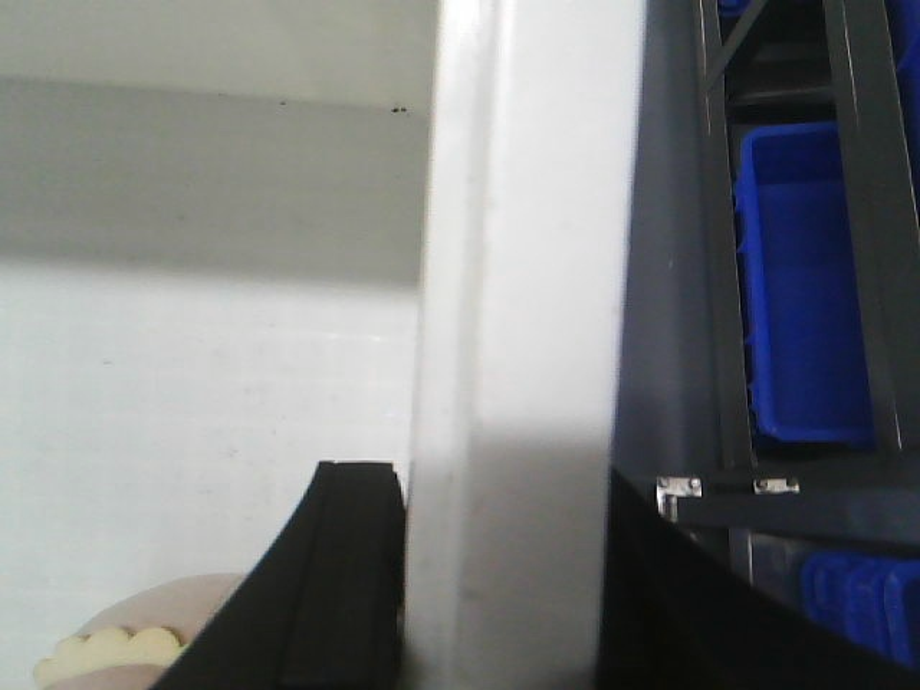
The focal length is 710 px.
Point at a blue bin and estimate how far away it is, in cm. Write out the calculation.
Pixel: (810, 380)
Edges: (783, 125), (814, 441)
Size in pixels = √((814 - 783)² + (441 - 125)²) = 318 px
Real size ≈ 41.3 cm
Depth = focal length · real size / size in pixels = 710 · 41.3 / 318 = 92.2 cm
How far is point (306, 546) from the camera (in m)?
0.09
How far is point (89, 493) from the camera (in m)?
0.28
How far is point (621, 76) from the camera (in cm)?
7.5
